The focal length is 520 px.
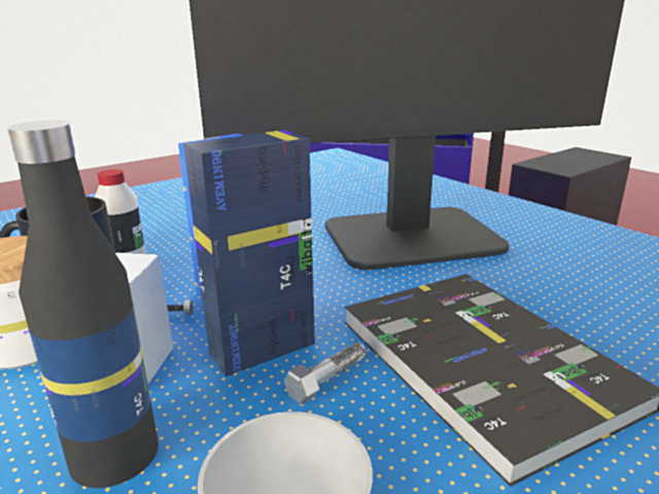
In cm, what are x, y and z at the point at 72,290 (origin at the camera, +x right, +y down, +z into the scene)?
(-14.3, 2.4, 29.1)

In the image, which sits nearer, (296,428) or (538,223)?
(296,428)

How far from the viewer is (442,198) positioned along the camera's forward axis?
0.888 metres

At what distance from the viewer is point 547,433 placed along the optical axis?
1.178 ft

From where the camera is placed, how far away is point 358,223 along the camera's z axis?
2.473 feet

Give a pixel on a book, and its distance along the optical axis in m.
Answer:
[501, 374], 0.419 m

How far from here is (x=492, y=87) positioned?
2.184 feet

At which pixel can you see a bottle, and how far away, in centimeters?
[122,212], 63.7 centimeters

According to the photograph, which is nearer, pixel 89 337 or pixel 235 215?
pixel 89 337

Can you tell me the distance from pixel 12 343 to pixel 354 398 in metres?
0.296

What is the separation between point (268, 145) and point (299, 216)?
0.221 ft

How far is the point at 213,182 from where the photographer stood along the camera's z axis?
38.4cm

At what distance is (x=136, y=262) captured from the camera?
43.7cm

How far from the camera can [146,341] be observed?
0.436 metres

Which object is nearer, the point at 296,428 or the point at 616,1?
the point at 296,428

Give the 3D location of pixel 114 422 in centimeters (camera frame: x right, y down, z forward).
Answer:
(-13.5, 11.0, 33.0)

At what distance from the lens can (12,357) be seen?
1.489 feet

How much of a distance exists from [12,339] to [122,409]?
184 millimetres

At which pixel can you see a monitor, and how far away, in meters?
(403,93), 0.642 meters

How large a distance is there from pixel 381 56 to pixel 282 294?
0.330m

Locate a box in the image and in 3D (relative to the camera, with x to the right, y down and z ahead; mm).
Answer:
(253, 245), at (-61, -1, 421)
